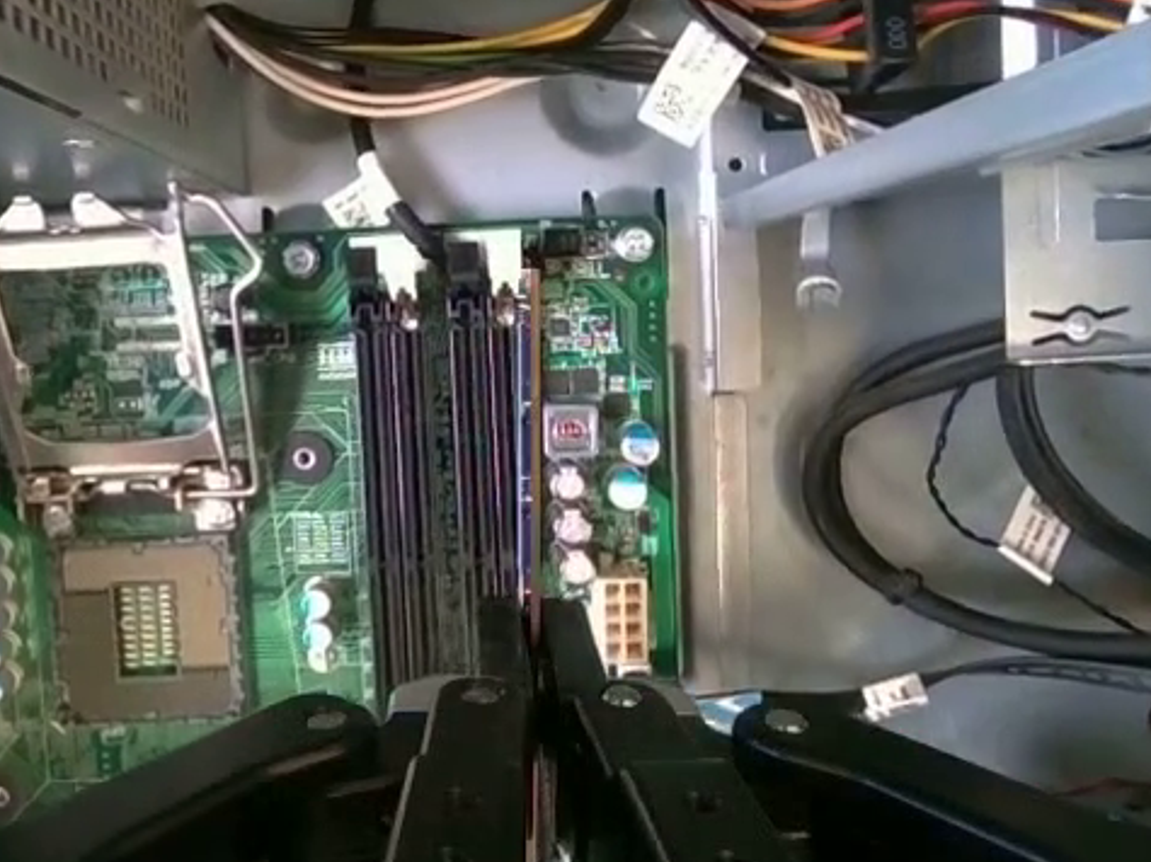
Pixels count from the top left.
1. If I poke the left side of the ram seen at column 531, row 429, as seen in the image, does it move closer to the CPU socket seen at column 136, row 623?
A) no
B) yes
A
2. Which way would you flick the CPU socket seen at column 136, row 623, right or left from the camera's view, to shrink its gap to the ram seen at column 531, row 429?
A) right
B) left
A
